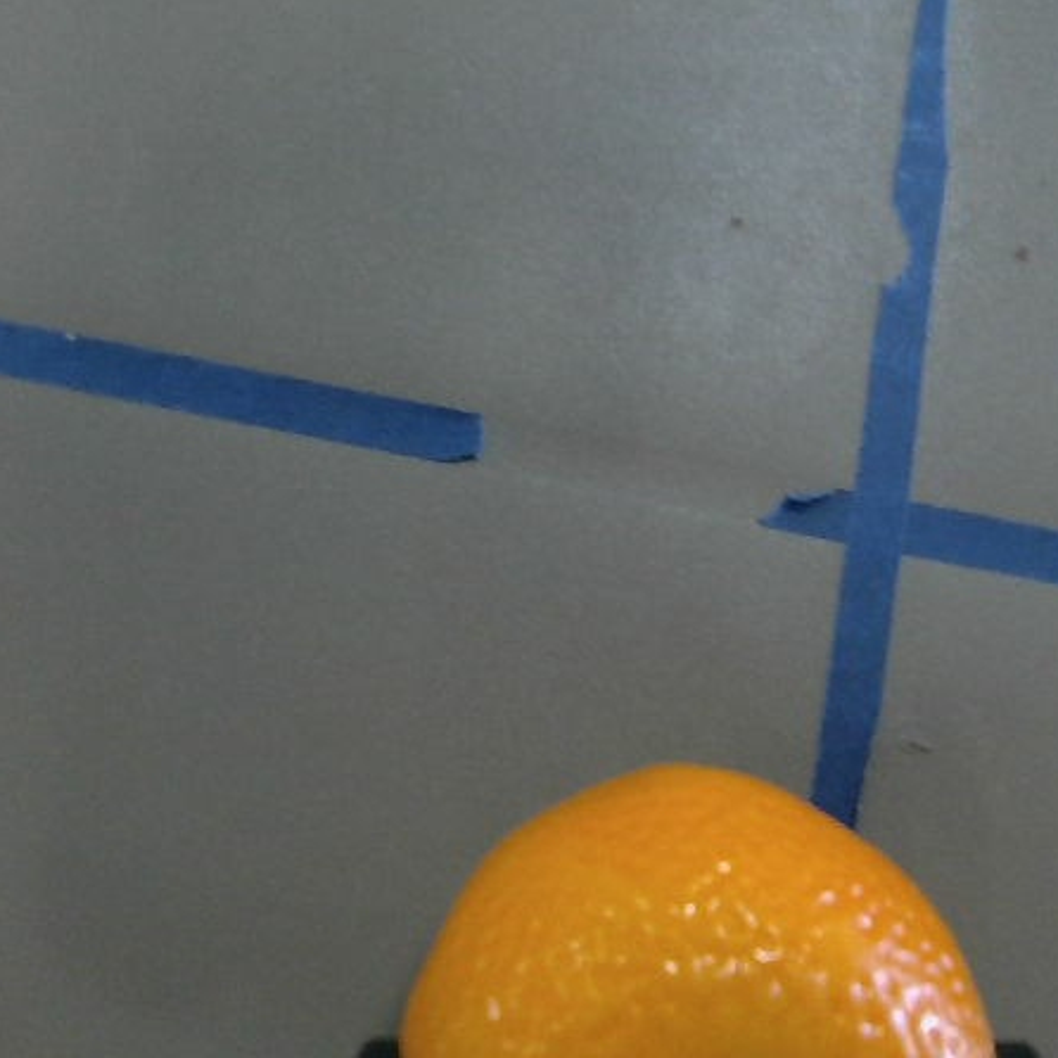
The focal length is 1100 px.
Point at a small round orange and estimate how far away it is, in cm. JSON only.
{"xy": [684, 914], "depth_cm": 13.5}
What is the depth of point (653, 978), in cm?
13.0
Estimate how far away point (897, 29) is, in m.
0.220
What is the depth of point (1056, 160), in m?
0.216
